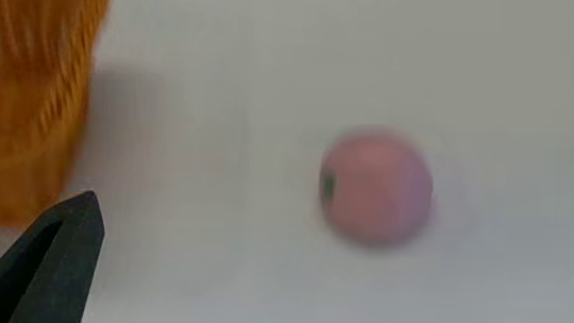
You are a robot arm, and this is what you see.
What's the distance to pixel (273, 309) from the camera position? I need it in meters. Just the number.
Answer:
0.418
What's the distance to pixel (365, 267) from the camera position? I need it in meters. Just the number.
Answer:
0.445
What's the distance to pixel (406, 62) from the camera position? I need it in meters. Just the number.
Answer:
0.564
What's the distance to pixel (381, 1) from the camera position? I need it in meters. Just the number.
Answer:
0.615
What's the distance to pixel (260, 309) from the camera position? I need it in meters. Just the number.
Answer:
0.418
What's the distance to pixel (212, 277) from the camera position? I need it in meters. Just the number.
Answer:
0.432
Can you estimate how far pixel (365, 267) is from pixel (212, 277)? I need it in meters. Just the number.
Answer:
0.099
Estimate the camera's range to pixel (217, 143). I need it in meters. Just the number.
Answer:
0.500
